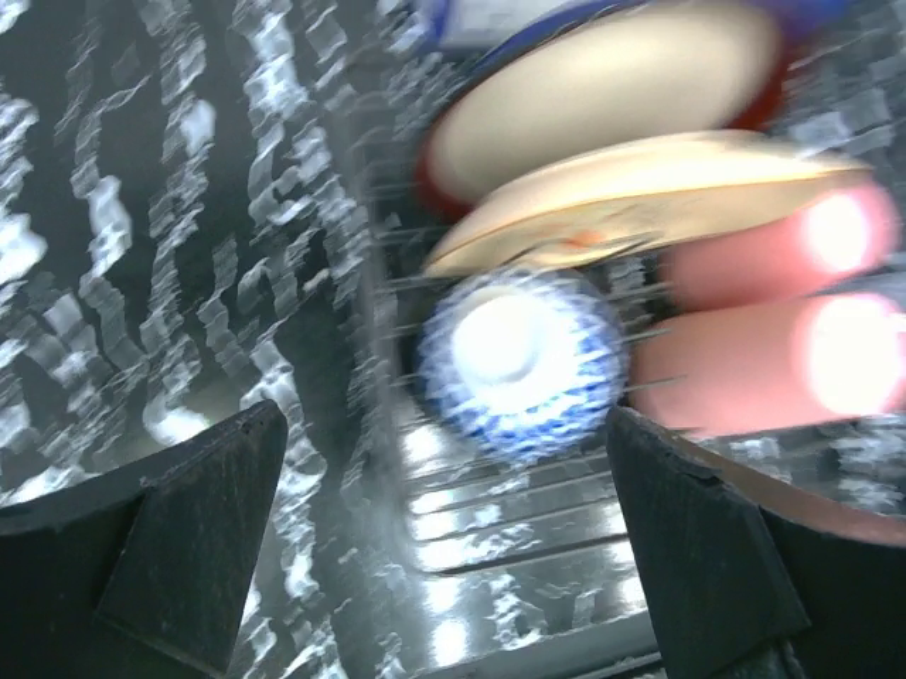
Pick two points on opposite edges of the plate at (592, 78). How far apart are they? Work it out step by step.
Real size ≈ 16.1 cm
Edges: (426, 137), (782, 32)
Size in the image = √((782 − 426)² + (137 − 32)²) = 371 px
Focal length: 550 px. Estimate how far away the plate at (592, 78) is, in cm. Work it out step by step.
Distance from the camera = focal length × real size ÷ size in the image = 550 × 16.1 ÷ 371 = 23.9 cm
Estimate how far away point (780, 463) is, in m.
0.43
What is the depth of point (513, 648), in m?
0.36
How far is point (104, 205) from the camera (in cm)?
33.0
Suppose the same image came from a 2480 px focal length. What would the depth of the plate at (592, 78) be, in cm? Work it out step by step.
Distance from the camera = focal length × real size ÷ size in the image = 2480 × 16.1 ÷ 371 = 107.6 cm
